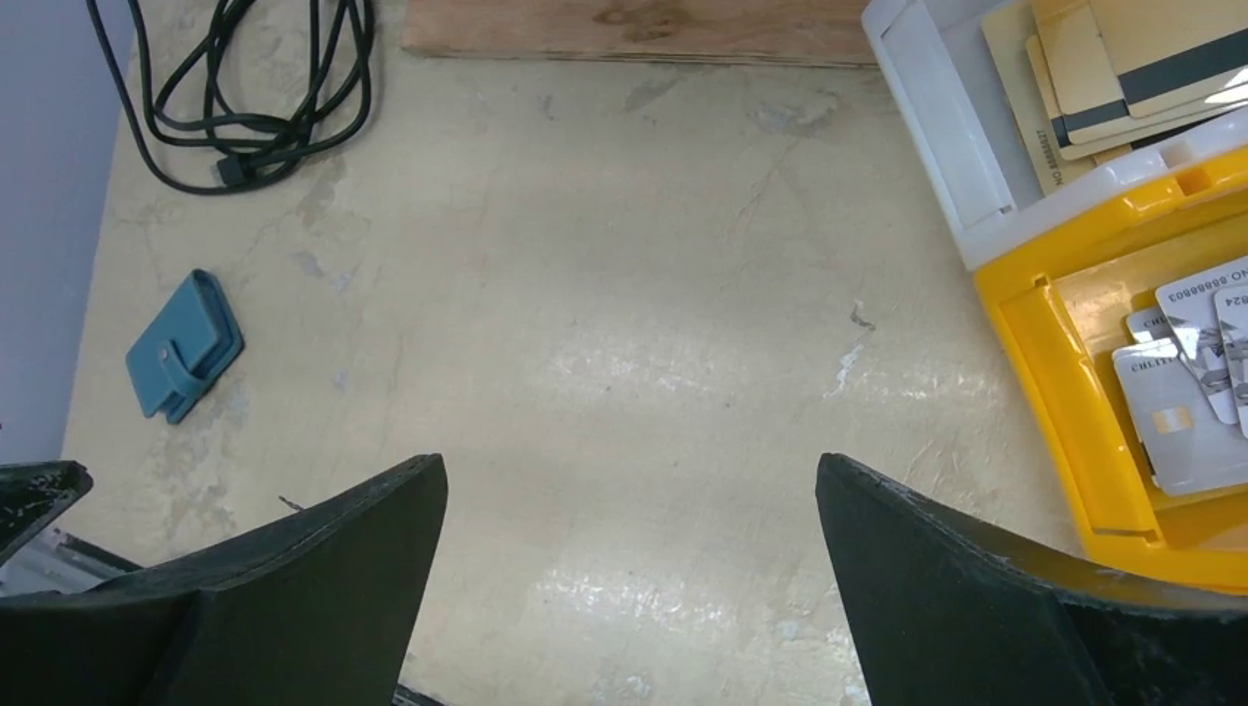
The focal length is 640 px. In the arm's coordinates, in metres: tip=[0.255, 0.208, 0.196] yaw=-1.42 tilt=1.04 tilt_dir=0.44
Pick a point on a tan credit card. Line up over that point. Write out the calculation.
Tan credit card: pixel (1176, 43)
Going straight down, the gripper lands at: (796, 468)
Error right in the image ≈ 0.154 m
Error up in the image ≈ 0.156 m
Image right, in the arm's axes = (cos(yaw), sin(yaw)) = (cos(-1.42), sin(-1.42)) = (0.150, -0.989)
Image up, in the arm's axes = (-sin(yaw), cos(yaw)) = (0.989, 0.150)
Move = error right * image right + error up * image up = 0.154 * (0.150, -0.989) + 0.156 * (0.989, 0.150) = (0.177, -0.129) m
New position = tip + move = (0.255, 0.208) + (0.177, -0.129) = (0.432, 0.079) m
Length of the move = sqrt(0.177^2 + (-0.129)^2) = 0.219 m
Lined up already (within 0.02 m)? 0.219 >= 0.02, so no
